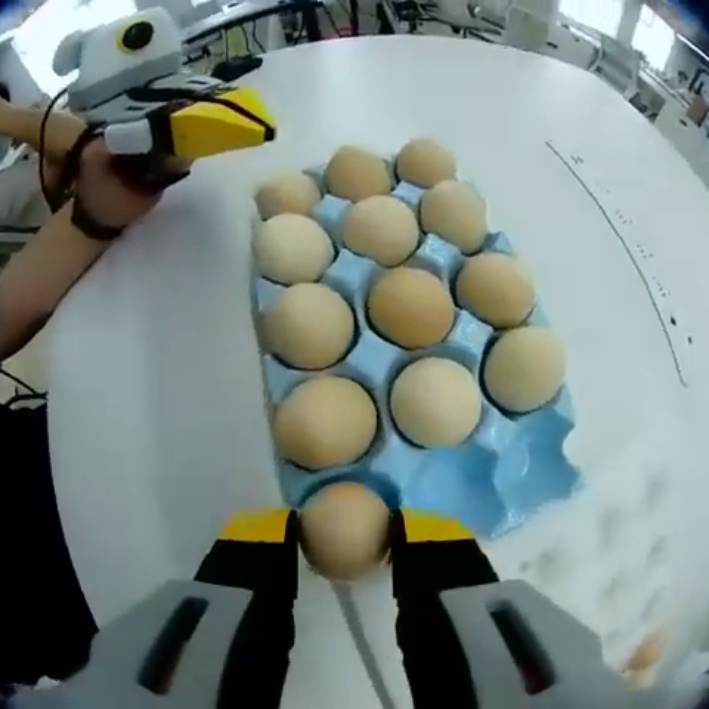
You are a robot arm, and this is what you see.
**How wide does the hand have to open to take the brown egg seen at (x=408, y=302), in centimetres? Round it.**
4 centimetres

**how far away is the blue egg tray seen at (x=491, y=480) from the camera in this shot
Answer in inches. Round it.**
5 inches

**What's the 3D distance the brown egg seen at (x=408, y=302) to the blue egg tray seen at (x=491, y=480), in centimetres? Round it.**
9 centimetres

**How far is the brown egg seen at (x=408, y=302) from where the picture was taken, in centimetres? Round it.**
13 centimetres

